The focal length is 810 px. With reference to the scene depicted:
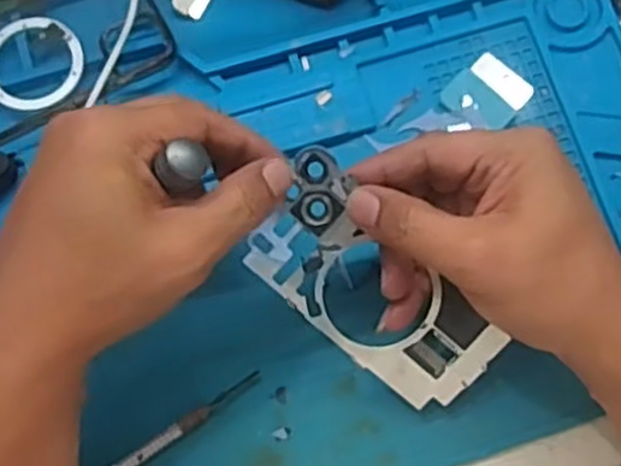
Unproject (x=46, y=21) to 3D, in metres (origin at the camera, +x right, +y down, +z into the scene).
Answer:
(-0.147, -0.118, 0.474)

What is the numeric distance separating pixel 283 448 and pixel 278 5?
25.4 centimetres

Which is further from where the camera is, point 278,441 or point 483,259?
point 278,441

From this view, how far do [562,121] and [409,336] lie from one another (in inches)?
6.28

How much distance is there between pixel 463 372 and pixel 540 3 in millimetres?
224

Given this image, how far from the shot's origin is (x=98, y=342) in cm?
32.4

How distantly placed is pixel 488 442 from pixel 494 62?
0.702ft

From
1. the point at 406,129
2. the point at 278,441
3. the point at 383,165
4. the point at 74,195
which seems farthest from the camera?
the point at 406,129

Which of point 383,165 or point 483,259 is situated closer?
point 483,259

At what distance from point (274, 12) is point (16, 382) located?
266 mm

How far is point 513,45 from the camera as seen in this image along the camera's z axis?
468 millimetres

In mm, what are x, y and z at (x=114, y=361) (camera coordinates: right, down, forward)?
(-99, 67, 419)

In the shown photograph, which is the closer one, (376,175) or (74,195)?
(74,195)

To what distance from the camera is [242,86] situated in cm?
46.6

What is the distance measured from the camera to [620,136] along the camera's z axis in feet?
1.470

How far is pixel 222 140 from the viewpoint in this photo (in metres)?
0.363

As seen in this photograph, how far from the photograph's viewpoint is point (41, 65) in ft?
1.541

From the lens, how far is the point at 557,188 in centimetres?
33.5

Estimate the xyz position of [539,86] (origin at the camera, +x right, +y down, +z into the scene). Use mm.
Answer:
(132, -83, 460)

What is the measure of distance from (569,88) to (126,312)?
0.926 ft

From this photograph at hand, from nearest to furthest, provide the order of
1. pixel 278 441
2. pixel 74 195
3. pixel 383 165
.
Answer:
pixel 74 195, pixel 383 165, pixel 278 441

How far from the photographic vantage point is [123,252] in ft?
1.051

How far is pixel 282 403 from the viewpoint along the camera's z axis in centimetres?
42.0
